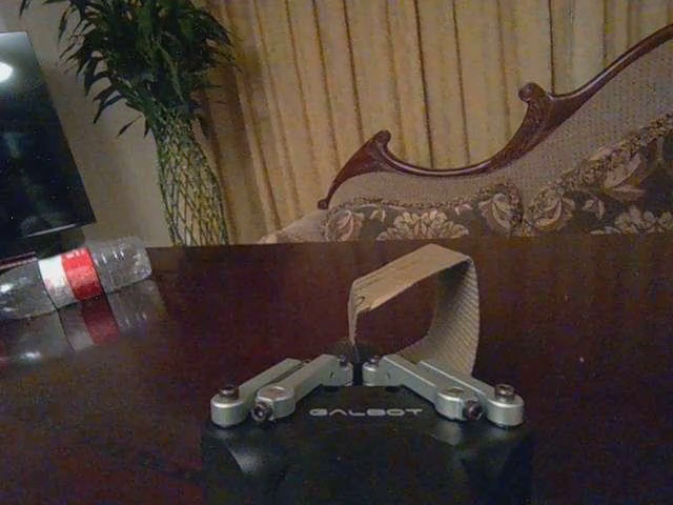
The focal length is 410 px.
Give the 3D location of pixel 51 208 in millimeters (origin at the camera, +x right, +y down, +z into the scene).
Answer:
(-1442, -243, 2096)

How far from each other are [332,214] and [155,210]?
1.761m

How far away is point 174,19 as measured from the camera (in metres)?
1.782

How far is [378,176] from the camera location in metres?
1.730

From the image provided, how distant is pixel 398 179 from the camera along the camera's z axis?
1.699 meters

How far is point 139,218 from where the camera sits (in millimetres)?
2766

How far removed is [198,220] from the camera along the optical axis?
2209mm

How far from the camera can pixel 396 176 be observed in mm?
1706

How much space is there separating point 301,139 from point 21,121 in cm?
141.1

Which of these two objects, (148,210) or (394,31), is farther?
(148,210)

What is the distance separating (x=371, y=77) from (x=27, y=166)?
1.786 meters

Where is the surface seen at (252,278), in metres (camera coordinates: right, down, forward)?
(-0.096, 0.027, 0.504)

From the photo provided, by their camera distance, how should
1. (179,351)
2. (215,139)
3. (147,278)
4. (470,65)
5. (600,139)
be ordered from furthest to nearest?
1. (215,139)
2. (470,65)
3. (600,139)
4. (147,278)
5. (179,351)

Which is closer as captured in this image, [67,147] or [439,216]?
[439,216]

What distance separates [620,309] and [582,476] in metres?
0.162

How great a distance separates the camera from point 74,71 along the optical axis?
2353 mm

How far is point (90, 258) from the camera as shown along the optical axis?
52.0cm

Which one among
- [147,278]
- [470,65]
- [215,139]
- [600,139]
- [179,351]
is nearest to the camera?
[179,351]

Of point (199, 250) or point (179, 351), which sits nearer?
point (179, 351)

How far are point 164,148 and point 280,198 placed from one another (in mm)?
825

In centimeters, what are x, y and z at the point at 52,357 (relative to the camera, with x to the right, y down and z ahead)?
(-27.3, 9.9, 39.9)

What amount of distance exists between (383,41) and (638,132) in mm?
1310

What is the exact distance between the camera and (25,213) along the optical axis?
203.6 centimetres
